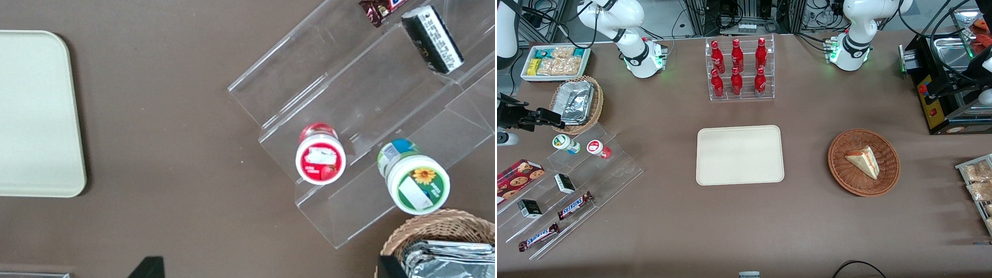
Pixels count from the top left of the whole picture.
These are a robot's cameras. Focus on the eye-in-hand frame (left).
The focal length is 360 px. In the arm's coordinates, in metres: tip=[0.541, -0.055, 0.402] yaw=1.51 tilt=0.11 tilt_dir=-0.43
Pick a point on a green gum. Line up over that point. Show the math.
Green gum: at (417, 181)
Going straight down, the gripper lands at: (300, 107)
Error right in the picture ~ 0.113 m
Error up in the picture ~ -0.034 m
Picture right, in the arm's axes = (cos(yaw), sin(yaw)) = (cos(1.51), sin(1.51)) = (0.061, 0.998)
Picture up, in the arm's axes = (-sin(yaw), cos(yaw)) = (-0.998, 0.061)
Move = error right * picture right + error up * picture up = 0.113 * (0.061, 0.998) + (-0.034) * (-0.998, 0.061) = (0.041, 0.111) m
Target = tip + move = (0.541, -0.055) + (0.041, 0.111) = (0.582, 0.056) m
Length of the move = sqrt(0.041**2 + 0.111**2) = 0.118 m
Already lined up (within 0.02 m)? 0.118 >= 0.02, so no
